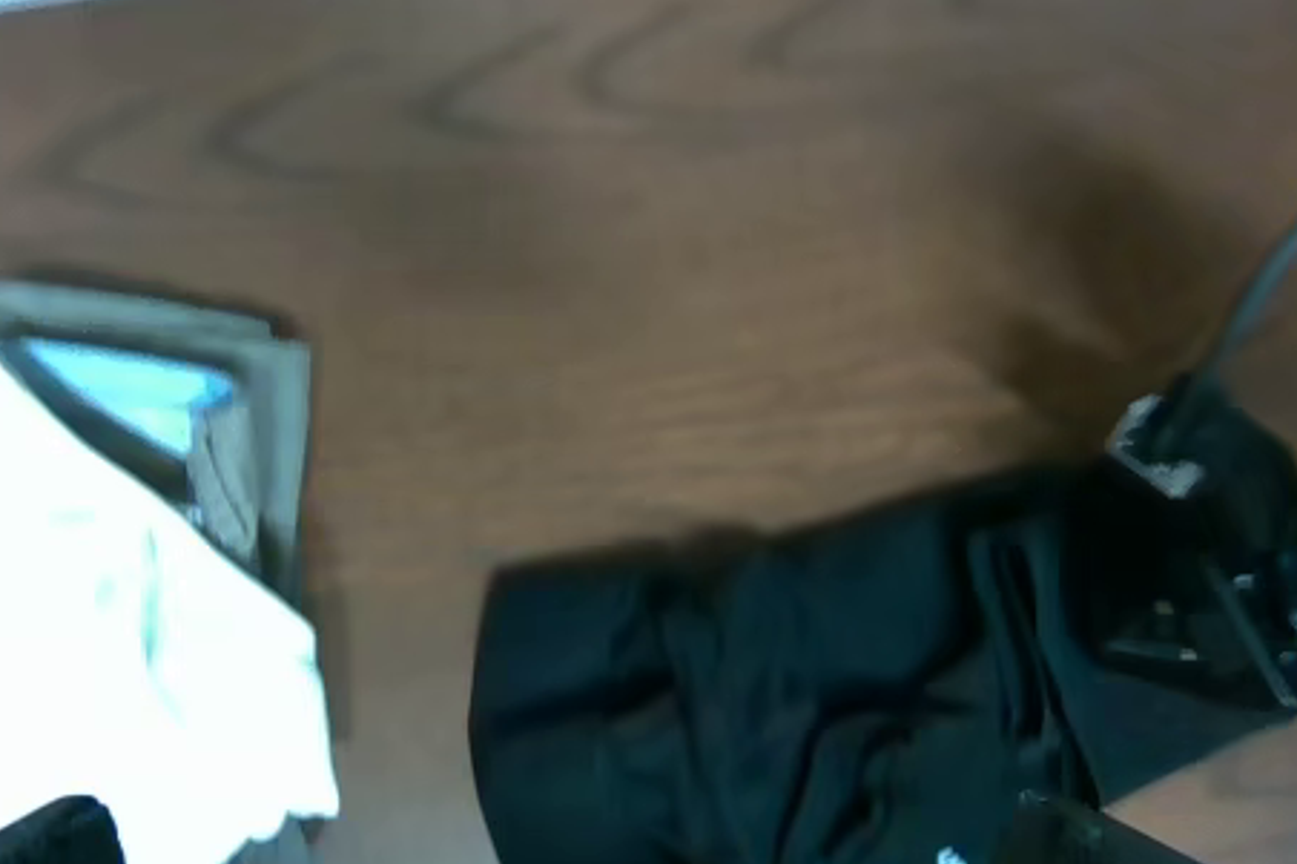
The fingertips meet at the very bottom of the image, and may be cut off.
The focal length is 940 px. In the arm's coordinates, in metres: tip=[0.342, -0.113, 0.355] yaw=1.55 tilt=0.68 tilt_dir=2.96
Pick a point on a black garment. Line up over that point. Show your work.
Black garment: at (773, 724)
Spot straight below the gripper: (459, 739)
Error right in the image ≈ 0.146 m
Error up in the image ≈ 0.008 m
Image right, in the arm's axes = (cos(yaw), sin(yaw)) = (cos(1.55), sin(1.55)) = (0.021, 1.000)
Image up, in the arm's axes = (-sin(yaw), cos(yaw)) = (-1.000, 0.021)
Move = error right * image right + error up * image up = 0.146 * (0.021, 1.000) + 0.008 * (-1.000, 0.021) = (-0.005, 0.146) m
New position = tip + move = (0.342, -0.113) + (-0.005, 0.146) = (0.337, 0.033) m
Distance to move = sqrt((-0.005)^2 + 0.146^2) = 0.146 m
Lined up before moving (within 0.02 m)? 0.146 >= 0.02, so no
